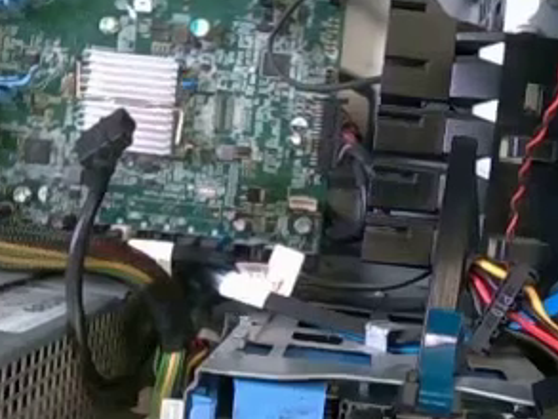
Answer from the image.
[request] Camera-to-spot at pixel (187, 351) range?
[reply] 302 mm.
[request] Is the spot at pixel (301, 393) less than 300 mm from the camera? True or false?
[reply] True.
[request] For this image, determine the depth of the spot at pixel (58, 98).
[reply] 369 mm.
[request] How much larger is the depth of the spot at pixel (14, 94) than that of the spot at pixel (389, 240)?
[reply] 89 mm.
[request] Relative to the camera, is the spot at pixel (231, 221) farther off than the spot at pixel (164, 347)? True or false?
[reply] True.
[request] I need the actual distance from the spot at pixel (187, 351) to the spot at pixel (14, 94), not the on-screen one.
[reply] 154 mm.
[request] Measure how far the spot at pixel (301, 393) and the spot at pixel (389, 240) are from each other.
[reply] 80 mm.
